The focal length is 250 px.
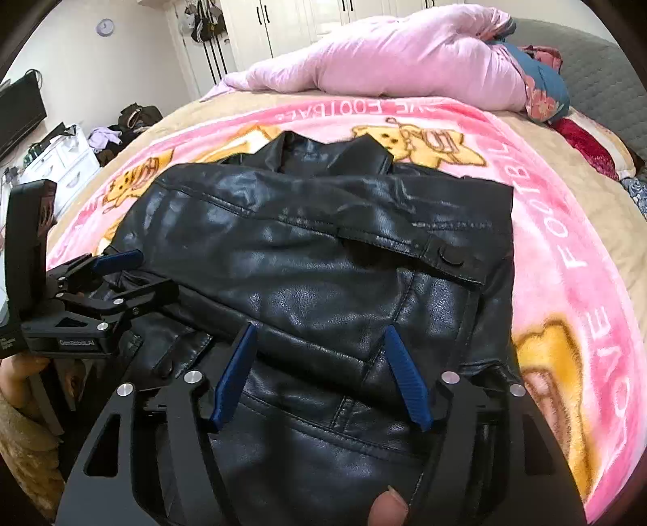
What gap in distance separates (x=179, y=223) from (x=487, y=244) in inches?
11.19

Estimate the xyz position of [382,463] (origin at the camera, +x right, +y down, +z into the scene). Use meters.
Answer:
(0.032, 0.105, 0.098)

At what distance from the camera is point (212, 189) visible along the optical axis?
0.249 m

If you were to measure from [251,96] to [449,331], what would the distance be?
1.174 metres

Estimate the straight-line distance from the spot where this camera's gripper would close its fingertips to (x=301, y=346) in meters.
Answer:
0.015

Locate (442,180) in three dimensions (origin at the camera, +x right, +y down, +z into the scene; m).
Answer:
(0.111, -0.078, 0.199)

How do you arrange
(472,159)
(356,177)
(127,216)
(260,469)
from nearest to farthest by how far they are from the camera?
(260,469) < (356,177) < (127,216) < (472,159)

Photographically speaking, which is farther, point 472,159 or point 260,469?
point 472,159

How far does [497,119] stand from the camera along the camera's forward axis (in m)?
0.402

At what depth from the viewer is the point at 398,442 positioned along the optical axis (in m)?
0.107

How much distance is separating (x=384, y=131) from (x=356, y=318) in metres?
0.368

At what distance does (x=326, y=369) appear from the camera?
128 mm

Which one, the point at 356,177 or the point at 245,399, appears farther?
the point at 356,177

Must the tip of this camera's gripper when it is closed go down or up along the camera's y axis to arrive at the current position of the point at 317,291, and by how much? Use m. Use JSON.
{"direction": "up", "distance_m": 0.021}

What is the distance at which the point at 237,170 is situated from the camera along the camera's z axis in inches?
10.20

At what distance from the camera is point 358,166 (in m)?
0.254

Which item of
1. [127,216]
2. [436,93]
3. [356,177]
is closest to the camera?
[356,177]

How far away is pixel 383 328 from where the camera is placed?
12.3cm

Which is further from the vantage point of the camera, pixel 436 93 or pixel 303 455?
pixel 436 93

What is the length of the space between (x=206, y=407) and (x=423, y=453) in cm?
11.5

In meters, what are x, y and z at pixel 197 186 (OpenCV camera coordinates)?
(-0.146, -0.093, 0.256)

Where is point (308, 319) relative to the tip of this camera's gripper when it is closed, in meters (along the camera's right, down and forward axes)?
(-0.008, -0.006, 0.009)

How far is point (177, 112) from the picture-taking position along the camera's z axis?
110.4cm

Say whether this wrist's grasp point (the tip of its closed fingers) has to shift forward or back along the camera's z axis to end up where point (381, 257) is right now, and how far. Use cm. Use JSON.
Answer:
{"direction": "forward", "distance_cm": 2.7}

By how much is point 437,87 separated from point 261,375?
0.763 m

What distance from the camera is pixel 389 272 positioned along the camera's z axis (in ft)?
0.478

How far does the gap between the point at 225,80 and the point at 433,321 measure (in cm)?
185.0
